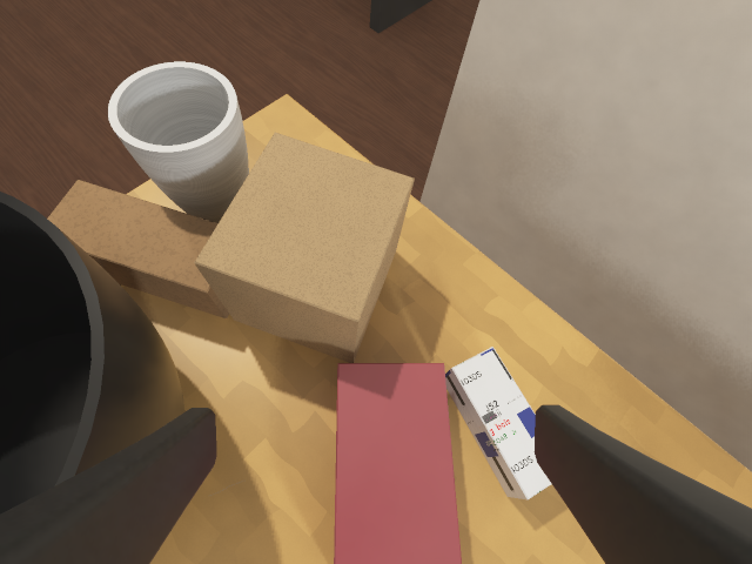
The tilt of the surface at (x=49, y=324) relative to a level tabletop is 72°.
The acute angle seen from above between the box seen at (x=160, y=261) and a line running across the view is 17°.
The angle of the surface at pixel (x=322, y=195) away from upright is 90°.
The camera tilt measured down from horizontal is 65°.
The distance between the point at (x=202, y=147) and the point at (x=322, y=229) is 0.084 metres.
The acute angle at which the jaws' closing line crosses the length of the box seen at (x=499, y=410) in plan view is 63°.
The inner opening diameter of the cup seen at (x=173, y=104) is 0.062 metres.
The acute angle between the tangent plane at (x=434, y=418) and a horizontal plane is 0°.
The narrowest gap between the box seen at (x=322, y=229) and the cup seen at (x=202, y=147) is 0.021 metres.
